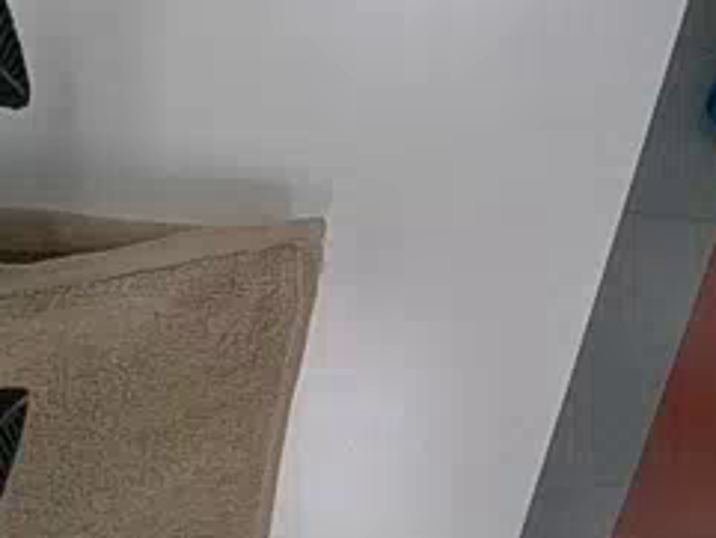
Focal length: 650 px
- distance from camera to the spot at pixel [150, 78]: 221 mm
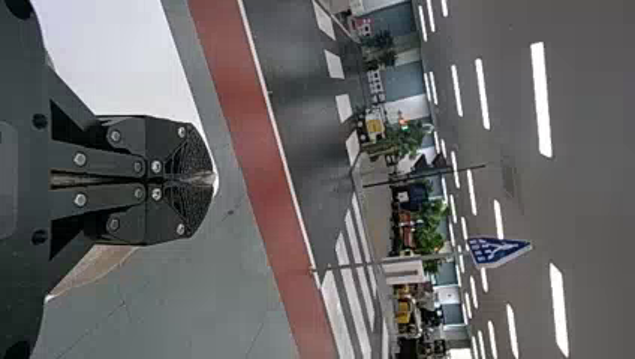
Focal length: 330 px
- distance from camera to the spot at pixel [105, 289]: 1202 mm
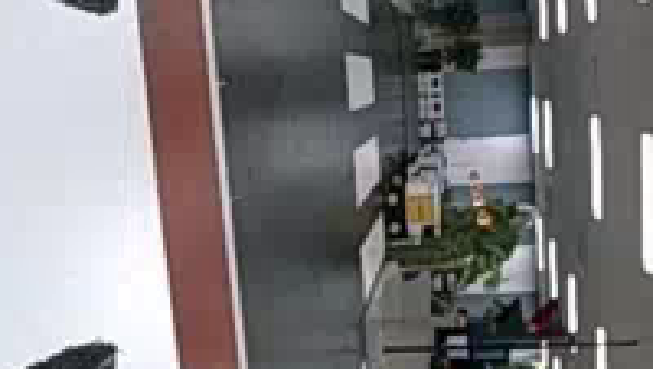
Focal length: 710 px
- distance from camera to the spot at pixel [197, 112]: 2916 mm
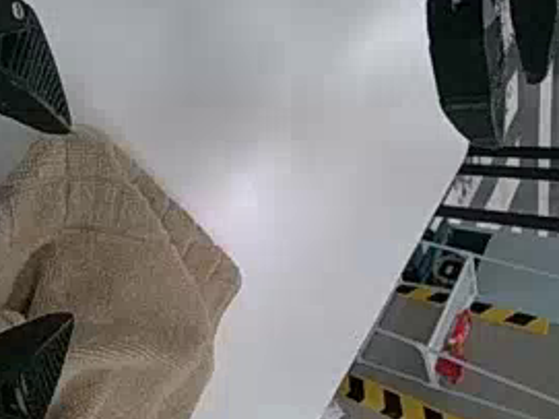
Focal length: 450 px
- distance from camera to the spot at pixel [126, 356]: 256 mm
